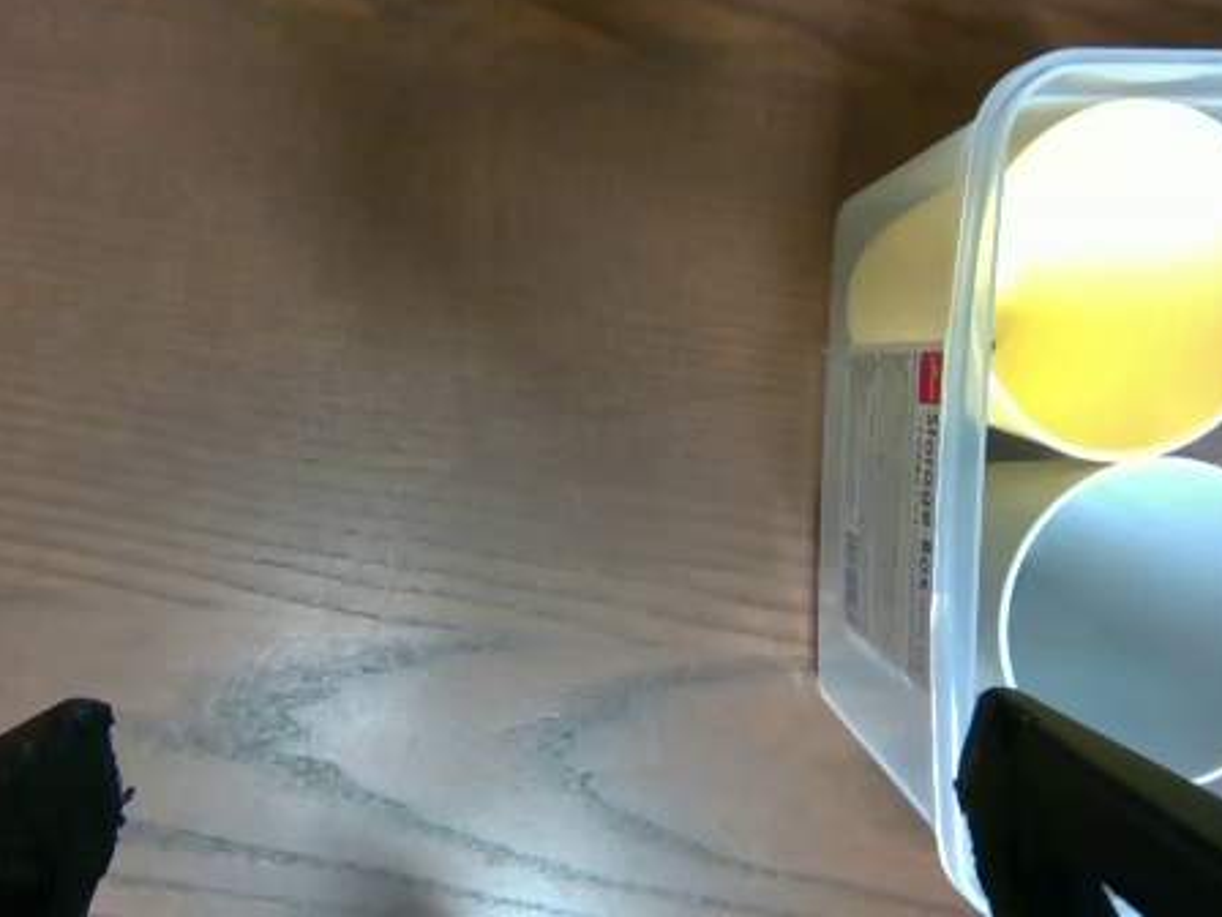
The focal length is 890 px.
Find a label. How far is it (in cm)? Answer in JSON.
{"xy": [887, 402], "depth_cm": 22.6}
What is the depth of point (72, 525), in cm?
26.2
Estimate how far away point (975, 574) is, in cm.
18.2
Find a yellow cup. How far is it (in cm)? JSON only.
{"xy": [1144, 246], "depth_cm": 21.7}
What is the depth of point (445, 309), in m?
0.267
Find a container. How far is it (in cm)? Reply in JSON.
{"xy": [912, 448], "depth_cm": 20.6}
